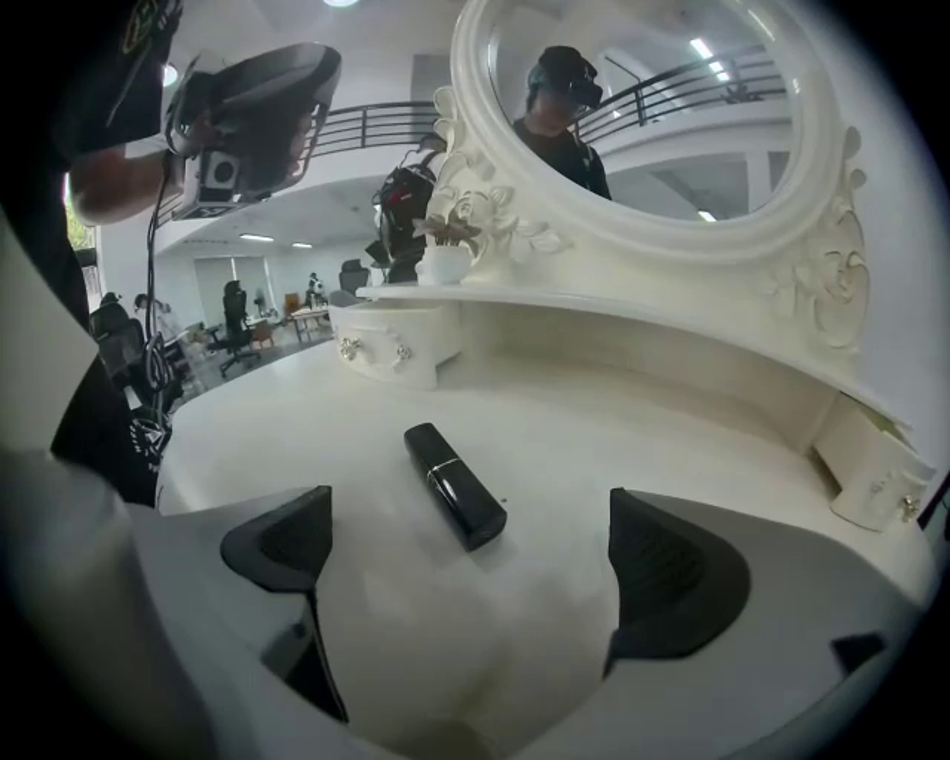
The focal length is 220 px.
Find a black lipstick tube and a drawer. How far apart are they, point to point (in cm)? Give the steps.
Black lipstick tube: pixel (469, 508), depth ≈ 9.9 cm
Drawer: pixel (394, 342), depth ≈ 20.5 cm
Offset across the image ≈ 12.1 cm
Depth offset = 20.5 − 9.9 = 10.6 cm
Straight-line distance = √(offset across the image² + depth offset²) = √(12.1² + 10.6²) = 16.1 cm
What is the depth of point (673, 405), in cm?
18.7
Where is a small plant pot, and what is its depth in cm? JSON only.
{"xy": [443, 264], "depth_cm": 25.6}
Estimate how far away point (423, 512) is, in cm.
11.3
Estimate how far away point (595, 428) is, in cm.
16.9
